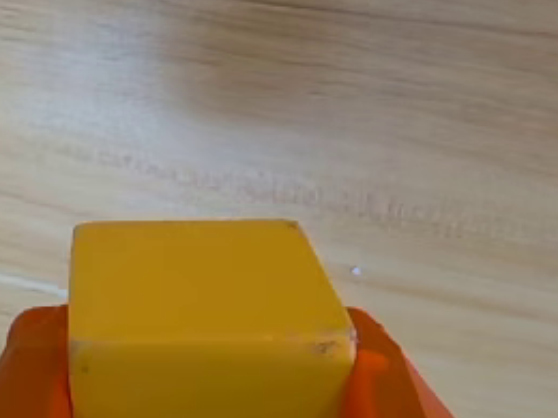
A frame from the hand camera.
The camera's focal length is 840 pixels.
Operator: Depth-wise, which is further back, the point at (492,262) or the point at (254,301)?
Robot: Farther: the point at (492,262)
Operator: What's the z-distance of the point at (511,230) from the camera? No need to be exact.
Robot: I'd estimate 10 inches.
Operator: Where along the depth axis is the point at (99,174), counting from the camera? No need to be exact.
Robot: The point at (99,174) sits about 10 inches away.
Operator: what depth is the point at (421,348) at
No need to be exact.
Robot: Looks like 11 inches.
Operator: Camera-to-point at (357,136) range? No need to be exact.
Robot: The depth is 10 inches.
